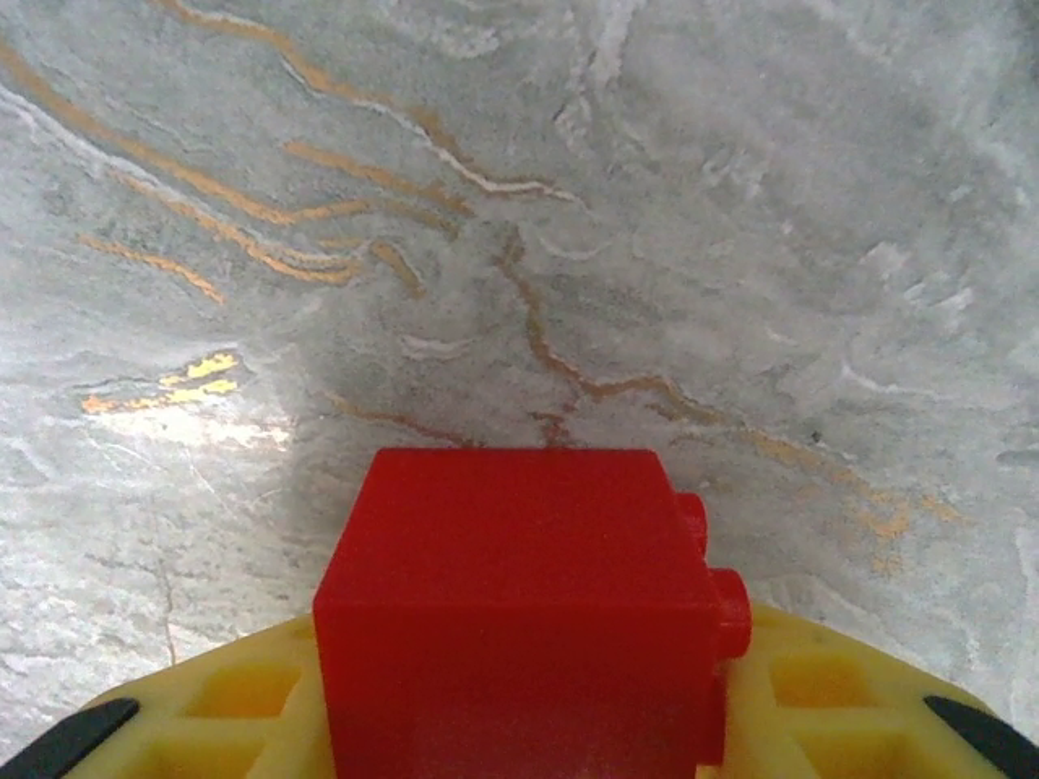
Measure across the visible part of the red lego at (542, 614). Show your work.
True size ≈ 4.6 cm
Edge pixels: (314, 614), (749, 614)
Size in pixels = 749 − 314 = 435 px
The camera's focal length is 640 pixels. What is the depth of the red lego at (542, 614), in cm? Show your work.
Depth = focal length × true size / size in pixels = 640 × 4.6 / 435 = 6.8 cm
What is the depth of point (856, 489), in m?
0.090
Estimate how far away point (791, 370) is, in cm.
8.4
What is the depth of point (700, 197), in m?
0.076
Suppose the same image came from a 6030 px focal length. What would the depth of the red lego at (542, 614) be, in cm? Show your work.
Depth = focal length × true size / size in pixels = 6030 × 4.6 / 435 = 63.8 cm
